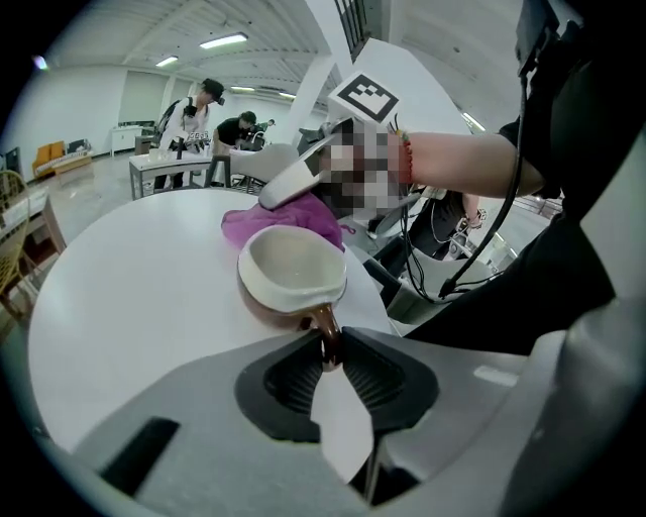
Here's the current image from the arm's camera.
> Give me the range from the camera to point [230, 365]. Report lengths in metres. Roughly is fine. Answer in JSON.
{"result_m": 0.05}
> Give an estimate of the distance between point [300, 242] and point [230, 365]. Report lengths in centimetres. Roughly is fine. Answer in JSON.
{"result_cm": 10}
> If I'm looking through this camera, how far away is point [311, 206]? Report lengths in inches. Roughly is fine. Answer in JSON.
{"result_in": 7}
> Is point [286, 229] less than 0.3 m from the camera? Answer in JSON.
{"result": true}
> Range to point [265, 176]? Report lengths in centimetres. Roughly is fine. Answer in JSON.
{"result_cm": 91}
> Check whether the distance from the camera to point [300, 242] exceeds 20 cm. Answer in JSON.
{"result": false}
